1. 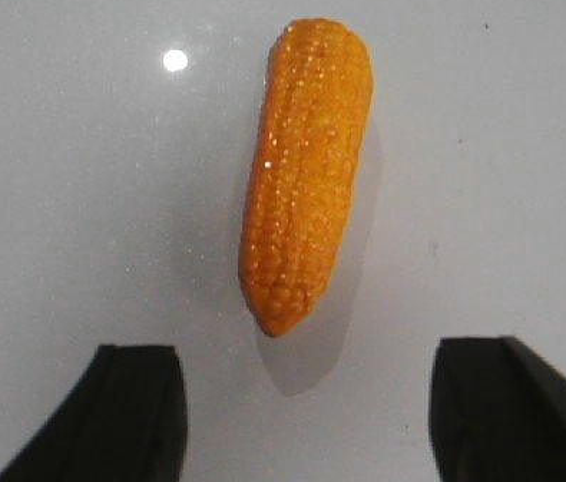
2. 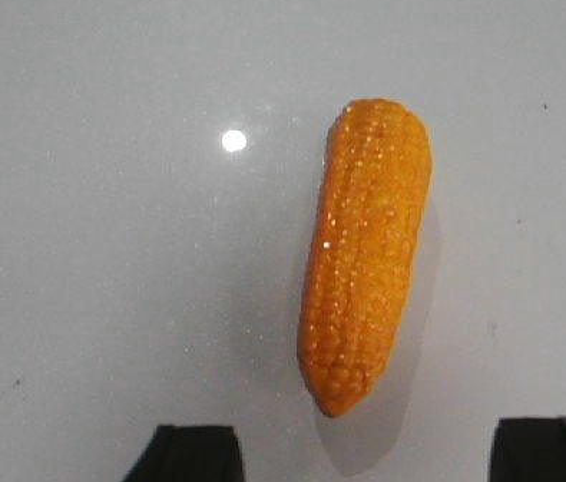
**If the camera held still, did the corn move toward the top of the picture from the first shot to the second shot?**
no

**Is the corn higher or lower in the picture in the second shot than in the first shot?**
lower

